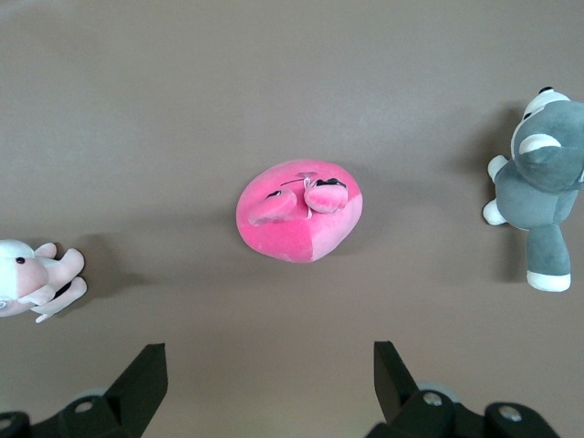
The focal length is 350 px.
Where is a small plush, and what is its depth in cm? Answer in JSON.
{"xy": [298, 209], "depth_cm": 44.8}
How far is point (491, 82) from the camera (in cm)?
54.9
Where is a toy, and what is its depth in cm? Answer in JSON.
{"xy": [33, 277], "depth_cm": 52.9}
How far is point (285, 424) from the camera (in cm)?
67.5
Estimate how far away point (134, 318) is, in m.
0.661
